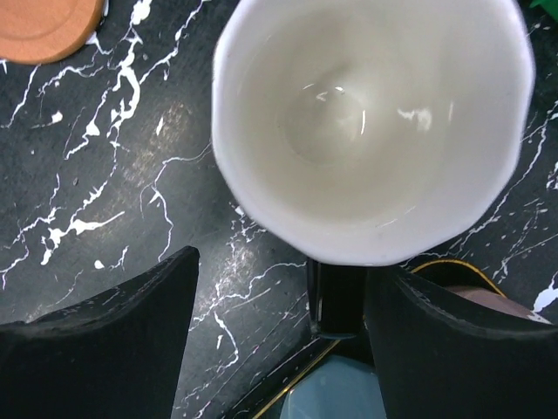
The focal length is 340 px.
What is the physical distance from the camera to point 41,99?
193 mm

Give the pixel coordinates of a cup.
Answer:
[365, 123]

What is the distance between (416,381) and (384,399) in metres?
0.03

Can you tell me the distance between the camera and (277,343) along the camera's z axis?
224 millimetres

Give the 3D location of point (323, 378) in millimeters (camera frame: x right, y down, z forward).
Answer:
(24, 95, 195)

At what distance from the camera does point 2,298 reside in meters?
0.22

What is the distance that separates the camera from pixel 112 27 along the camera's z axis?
18.5 centimetres

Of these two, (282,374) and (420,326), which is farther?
(282,374)

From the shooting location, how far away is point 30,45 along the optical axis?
182mm

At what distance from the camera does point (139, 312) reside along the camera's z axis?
87 mm

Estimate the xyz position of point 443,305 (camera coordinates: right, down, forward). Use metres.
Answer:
(0.039, 0.022, 0.083)

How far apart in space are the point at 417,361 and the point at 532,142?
180mm

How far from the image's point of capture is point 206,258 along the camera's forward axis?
0.21 m

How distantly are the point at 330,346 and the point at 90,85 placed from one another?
0.665 ft

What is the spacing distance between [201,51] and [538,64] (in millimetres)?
189

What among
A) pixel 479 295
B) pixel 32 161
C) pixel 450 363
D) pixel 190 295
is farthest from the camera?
pixel 32 161

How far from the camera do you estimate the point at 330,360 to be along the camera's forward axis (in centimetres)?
20.7

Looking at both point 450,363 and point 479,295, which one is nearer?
point 450,363
